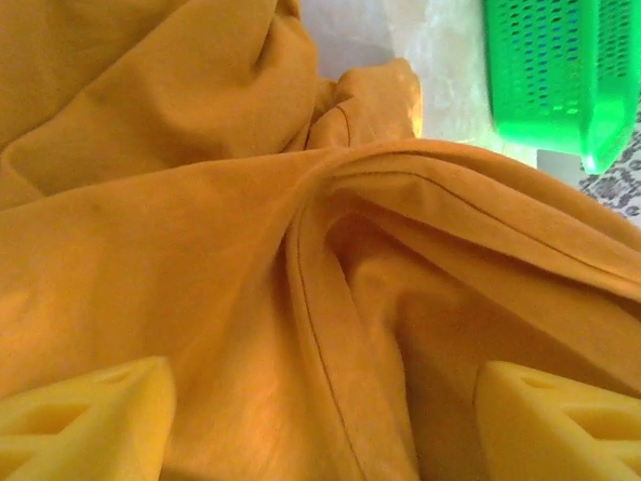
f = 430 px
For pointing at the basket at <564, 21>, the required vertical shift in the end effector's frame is up.
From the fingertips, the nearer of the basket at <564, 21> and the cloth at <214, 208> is the cloth.
